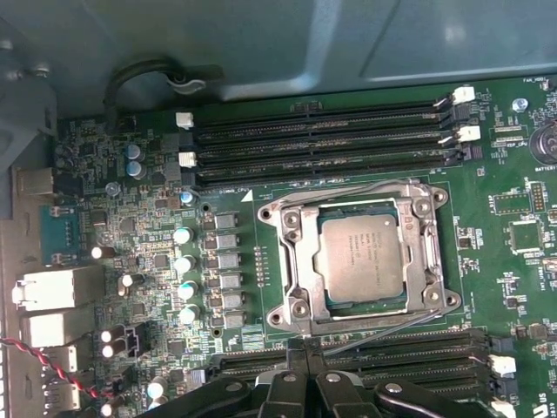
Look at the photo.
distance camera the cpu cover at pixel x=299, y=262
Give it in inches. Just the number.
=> 7.0
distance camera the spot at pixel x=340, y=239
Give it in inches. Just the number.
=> 7.0
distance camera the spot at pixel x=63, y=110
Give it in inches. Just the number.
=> 7.1
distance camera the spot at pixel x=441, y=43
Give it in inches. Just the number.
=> 6.0
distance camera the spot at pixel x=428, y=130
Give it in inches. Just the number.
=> 7.3
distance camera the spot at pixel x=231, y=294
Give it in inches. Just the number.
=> 7.0
